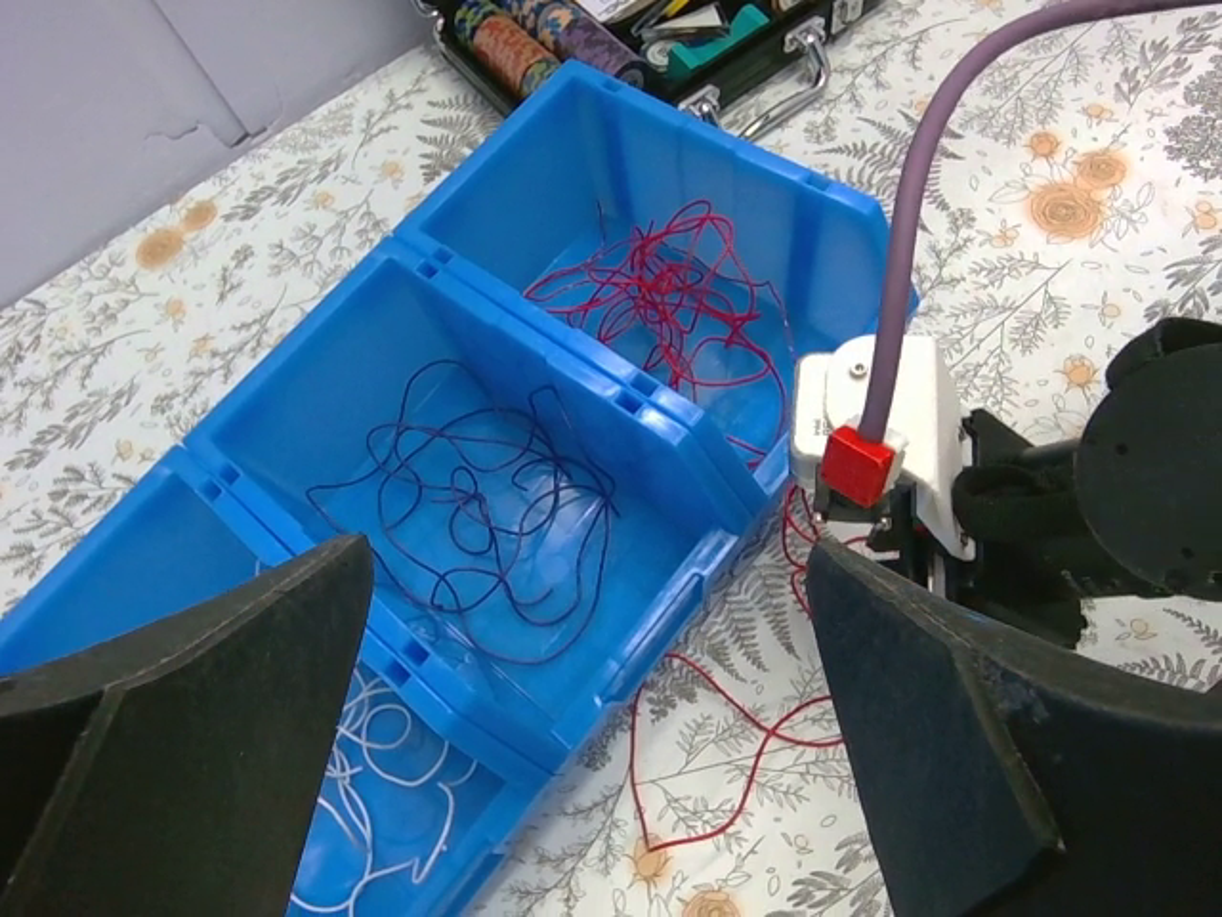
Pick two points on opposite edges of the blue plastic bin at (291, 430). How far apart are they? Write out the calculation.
Actual size ≈ 24.7 cm
Edges: (305, 322), (658, 657)
Size in pixels = √((658 - 305)² + (657 - 322)²) = 487 px
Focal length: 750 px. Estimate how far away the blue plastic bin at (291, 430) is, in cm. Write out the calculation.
Distance from the camera = focal length × actual size / size in pixels = 750 × 24.7 / 487 = 38.0 cm
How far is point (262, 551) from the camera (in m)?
0.338
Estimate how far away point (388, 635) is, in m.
0.313
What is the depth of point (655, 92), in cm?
54.1
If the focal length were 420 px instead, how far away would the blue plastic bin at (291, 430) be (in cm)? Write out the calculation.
Distance from the camera = focal length × actual size / size in pixels = 420 × 24.7 / 487 = 21.3 cm
